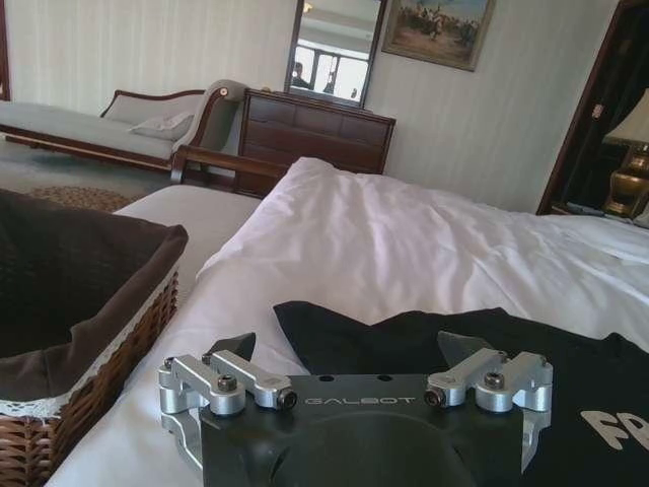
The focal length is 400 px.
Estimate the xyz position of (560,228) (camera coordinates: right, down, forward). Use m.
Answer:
(0.899, -0.078, 1.527)

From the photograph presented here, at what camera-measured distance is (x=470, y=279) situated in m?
0.710

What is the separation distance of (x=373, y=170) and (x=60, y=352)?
2.963 meters

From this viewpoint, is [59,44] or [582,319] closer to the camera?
[582,319]

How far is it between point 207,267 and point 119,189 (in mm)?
2636

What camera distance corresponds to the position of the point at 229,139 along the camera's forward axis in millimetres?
3367

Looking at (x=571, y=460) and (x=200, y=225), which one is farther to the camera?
(x=200, y=225)

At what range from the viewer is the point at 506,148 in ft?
11.495

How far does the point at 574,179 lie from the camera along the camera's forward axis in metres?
3.377

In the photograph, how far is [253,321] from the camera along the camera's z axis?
0.388 meters

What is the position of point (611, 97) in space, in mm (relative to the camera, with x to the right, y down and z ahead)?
(2292, -1212, 3182)

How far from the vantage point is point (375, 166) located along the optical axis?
10.160 ft

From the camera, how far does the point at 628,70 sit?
122.22 inches

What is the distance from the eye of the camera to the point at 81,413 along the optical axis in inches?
12.61

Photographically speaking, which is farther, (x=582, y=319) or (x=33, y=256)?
(x=582, y=319)

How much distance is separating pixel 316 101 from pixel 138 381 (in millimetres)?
2995

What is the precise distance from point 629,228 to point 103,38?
378.0cm
